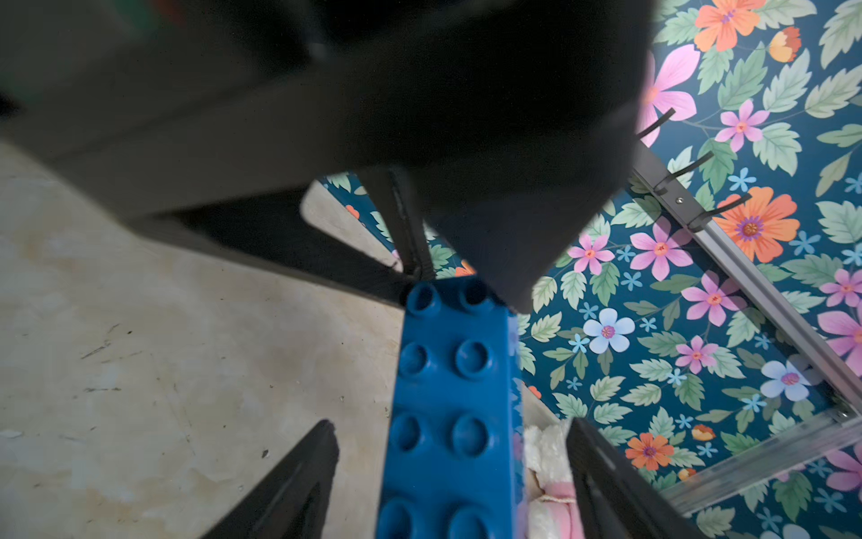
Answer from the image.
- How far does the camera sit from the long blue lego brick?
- Somewhere near 2.6 inches.
